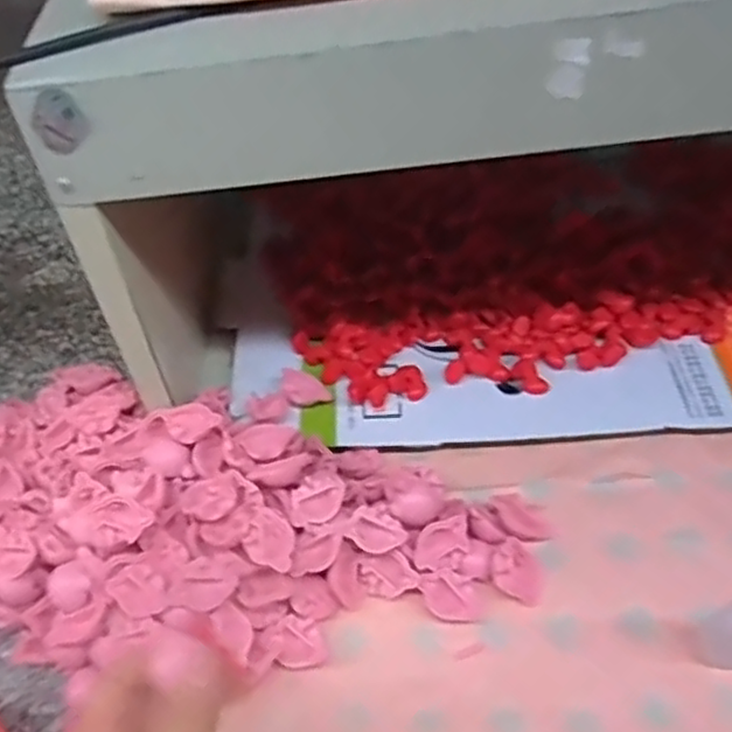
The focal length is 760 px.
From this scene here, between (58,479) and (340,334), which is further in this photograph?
(340,334)

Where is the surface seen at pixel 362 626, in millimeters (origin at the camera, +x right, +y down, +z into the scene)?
(-3, 150, 431)

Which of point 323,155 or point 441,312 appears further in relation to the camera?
point 441,312

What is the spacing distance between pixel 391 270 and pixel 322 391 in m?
0.12

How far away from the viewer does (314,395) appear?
524mm

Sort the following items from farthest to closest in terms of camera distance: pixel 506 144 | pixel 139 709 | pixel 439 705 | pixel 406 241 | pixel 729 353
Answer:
pixel 406 241 → pixel 729 353 → pixel 439 705 → pixel 506 144 → pixel 139 709

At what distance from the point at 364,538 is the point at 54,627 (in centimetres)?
18.6

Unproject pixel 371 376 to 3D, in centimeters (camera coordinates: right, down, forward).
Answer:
(0.3, 0.8, 53.3)

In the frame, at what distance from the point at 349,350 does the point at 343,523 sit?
0.14 m

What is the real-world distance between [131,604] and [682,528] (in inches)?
13.11

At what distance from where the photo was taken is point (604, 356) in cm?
53.6

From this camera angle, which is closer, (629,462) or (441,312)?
(629,462)

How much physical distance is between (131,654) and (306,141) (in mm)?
296

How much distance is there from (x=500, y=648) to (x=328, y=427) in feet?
0.59

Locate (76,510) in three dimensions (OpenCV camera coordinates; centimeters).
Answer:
(-17.5, 8.7, 44.2)

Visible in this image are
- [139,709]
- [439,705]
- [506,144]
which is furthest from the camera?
[439,705]

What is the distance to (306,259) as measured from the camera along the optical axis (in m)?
0.59

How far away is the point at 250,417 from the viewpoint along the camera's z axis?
1.651 feet

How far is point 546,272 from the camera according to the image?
0.58 m

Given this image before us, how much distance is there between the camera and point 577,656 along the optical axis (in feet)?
1.35

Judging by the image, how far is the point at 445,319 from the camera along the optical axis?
1.844 feet

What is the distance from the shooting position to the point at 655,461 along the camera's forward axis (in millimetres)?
497

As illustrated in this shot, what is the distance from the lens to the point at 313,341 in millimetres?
575
